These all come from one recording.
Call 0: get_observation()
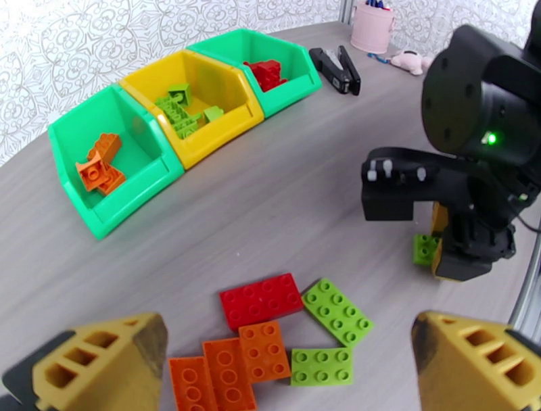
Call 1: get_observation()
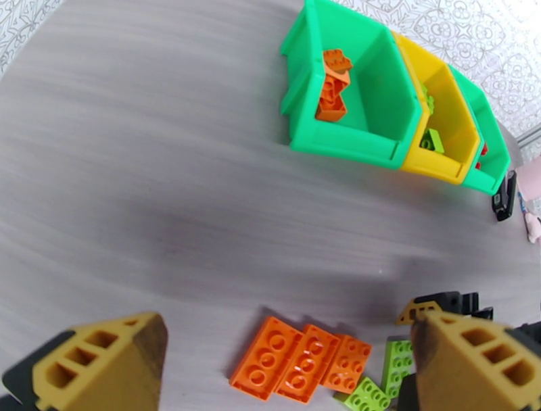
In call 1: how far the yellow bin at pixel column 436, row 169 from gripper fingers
10.9 inches
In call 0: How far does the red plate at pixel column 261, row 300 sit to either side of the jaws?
left 0.8 inches
